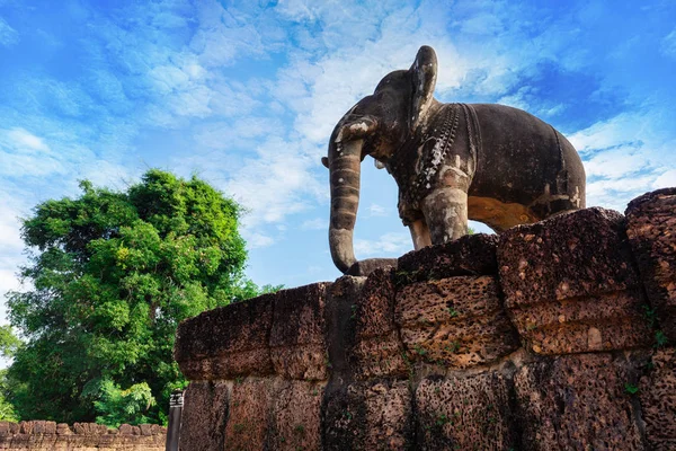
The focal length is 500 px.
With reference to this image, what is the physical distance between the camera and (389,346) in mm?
2371

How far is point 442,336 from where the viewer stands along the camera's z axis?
219 centimetres

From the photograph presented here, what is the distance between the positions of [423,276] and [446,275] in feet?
0.40

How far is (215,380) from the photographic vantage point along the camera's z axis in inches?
133

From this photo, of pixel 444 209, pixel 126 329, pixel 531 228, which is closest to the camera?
pixel 531 228

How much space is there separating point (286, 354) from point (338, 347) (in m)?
0.37

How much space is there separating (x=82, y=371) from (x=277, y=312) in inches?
611

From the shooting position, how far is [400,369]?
2336 millimetres

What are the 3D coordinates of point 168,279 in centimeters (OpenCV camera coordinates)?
(-590, 186, 1755)

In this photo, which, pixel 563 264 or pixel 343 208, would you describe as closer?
pixel 563 264

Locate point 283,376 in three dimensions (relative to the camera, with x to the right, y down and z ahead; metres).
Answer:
(-0.31, 0.85, 2.86)

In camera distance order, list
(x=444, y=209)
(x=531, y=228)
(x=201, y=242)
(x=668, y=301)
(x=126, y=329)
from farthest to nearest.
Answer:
1. (x=201, y=242)
2. (x=126, y=329)
3. (x=444, y=209)
4. (x=531, y=228)
5. (x=668, y=301)

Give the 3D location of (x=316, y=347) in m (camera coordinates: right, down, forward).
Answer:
(-0.12, 0.64, 2.66)

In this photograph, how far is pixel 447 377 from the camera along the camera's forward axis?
2162 mm

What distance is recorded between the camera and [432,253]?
7.55 ft

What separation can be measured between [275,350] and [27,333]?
1722 centimetres

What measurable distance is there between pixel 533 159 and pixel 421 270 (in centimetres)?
174

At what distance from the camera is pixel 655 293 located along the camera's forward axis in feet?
5.25

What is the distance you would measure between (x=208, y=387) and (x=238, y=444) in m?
0.60

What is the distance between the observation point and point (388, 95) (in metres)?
3.80

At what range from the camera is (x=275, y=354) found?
288 centimetres

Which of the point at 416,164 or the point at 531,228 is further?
the point at 416,164

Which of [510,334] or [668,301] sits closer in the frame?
[668,301]
